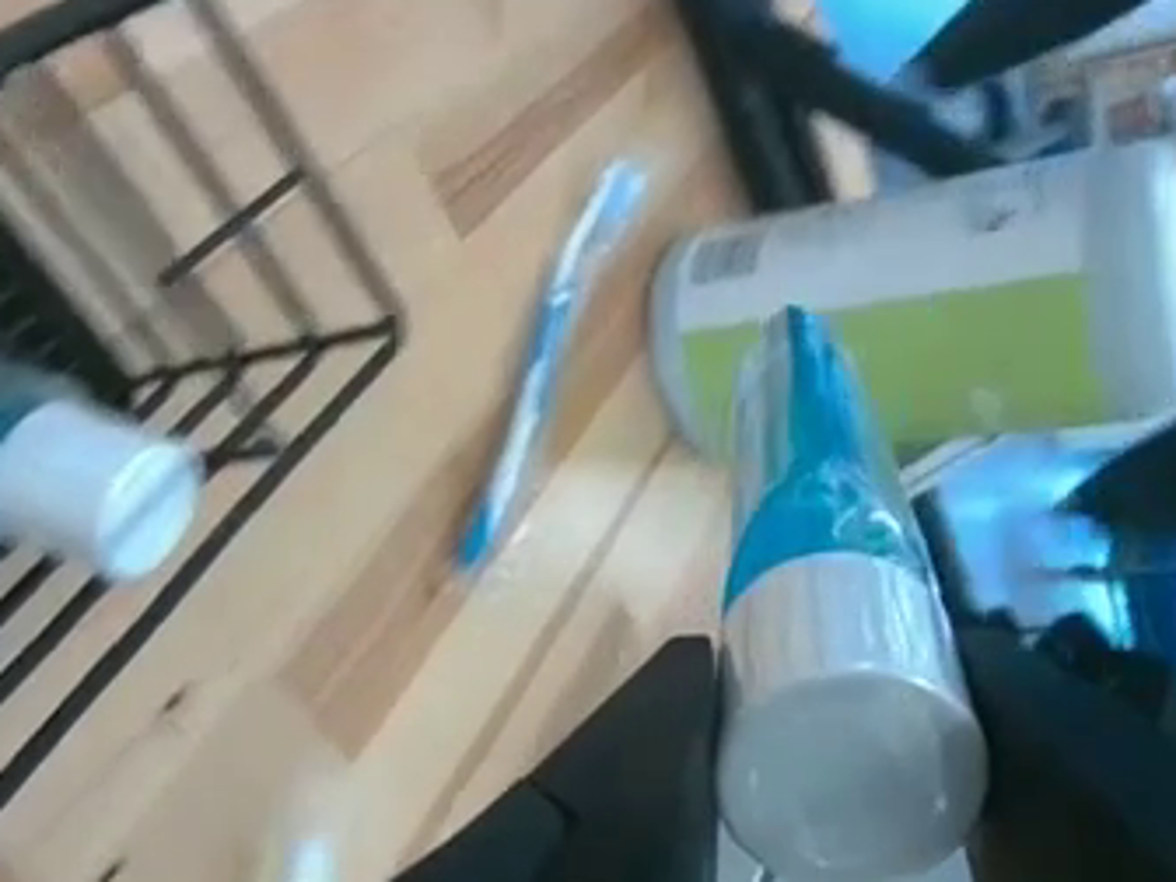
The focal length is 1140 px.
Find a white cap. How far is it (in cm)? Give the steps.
Pixel: (89, 481)
Endpoints: (64, 558), (120, 418)
Span in pixels = sqrt((120 - 64)^2 + (558 - 418)^2) = 151 px
Actual span ≈ 2.3 cm
Depth = focal length * actual span / span in pixels = 1140 * 2.3 / 151 = 17.4 cm
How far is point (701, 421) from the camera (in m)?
0.50
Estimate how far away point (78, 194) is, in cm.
26.7
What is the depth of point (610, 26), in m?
0.49
